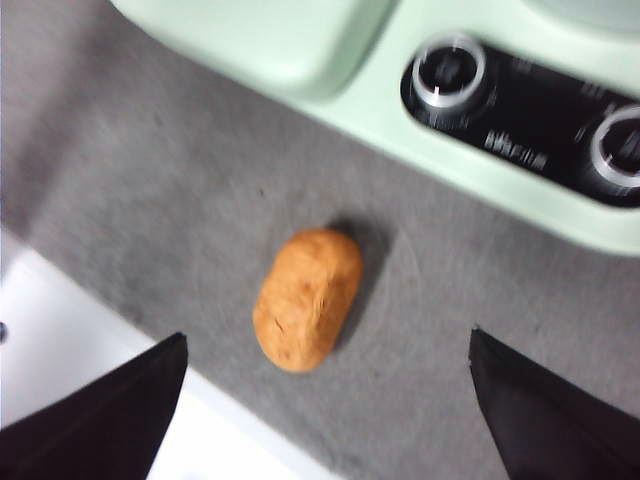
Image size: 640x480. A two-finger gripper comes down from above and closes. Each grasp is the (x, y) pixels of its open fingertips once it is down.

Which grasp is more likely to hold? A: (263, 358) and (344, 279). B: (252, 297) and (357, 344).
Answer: B

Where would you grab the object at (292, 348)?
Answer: [[260, 268], [375, 316]]

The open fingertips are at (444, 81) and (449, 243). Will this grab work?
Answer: No

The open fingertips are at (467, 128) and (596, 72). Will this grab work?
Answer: No

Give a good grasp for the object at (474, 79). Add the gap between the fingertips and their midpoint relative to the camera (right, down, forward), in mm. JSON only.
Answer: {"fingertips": [[395, 109], [509, 53]], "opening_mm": 58, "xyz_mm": [59, -77, 222]}

